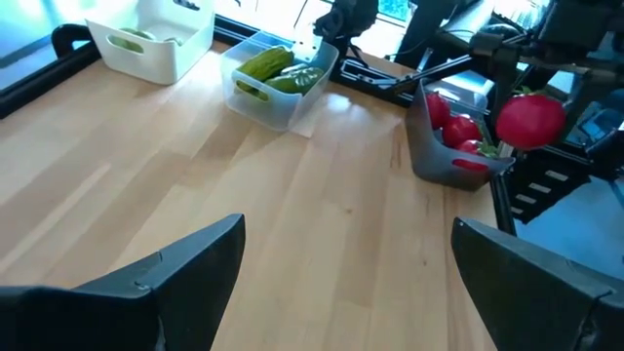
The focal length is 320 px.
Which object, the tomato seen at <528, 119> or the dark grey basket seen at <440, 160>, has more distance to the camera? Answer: the dark grey basket
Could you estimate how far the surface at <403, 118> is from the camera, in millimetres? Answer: approx. 628 mm
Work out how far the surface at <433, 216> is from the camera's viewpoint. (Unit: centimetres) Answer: approx. 47.8 cm
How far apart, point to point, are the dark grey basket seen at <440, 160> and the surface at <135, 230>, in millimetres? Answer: approx. 427 mm
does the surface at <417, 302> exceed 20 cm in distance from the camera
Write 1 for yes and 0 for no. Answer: 1
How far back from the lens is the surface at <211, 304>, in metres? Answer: approx. 0.085 m
